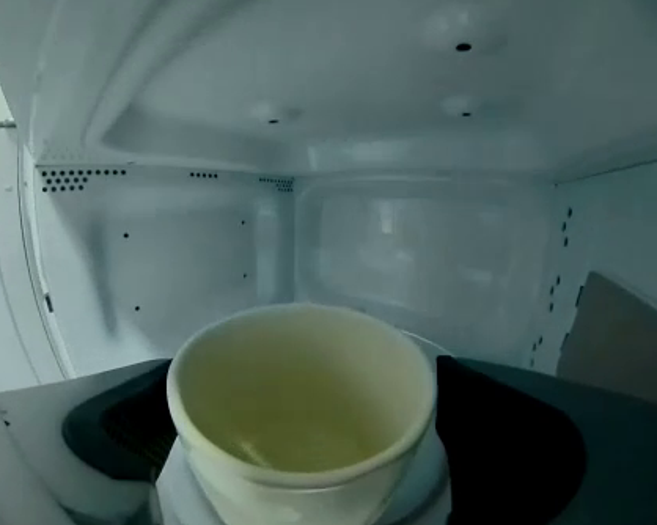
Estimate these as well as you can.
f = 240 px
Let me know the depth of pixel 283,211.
Approximately 32.5 centimetres
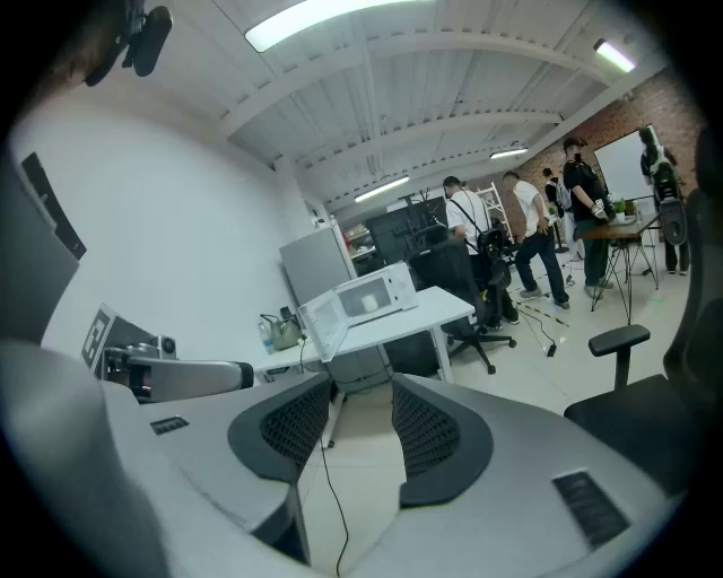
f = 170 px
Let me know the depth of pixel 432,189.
Approximately 401.0 centimetres
